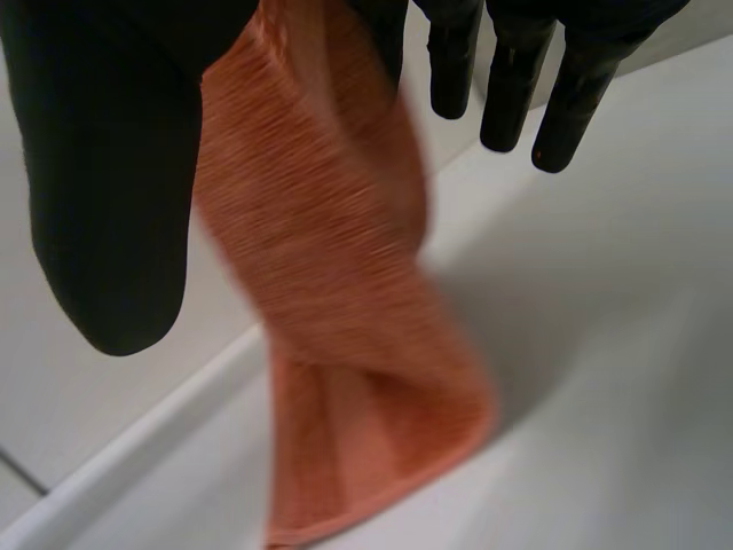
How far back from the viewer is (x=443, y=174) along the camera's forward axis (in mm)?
740

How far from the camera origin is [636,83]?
1.974ft

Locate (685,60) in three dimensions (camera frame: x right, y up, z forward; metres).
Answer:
(0.415, 0.271, 0.574)

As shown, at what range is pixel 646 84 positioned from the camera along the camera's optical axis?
1.879 ft

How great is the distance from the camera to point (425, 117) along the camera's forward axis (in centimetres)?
78.3

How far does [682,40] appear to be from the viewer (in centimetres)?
60.1

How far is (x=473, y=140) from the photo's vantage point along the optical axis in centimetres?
83.8

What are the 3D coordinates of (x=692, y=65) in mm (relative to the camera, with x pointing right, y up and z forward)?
(400, 249, 542)

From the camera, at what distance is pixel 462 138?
0.827 m

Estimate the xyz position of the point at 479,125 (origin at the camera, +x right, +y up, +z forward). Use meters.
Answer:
(0.220, 0.274, 0.848)

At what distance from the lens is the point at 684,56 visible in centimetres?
59.1

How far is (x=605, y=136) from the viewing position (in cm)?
49.3

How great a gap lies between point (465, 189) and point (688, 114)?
25.1 centimetres
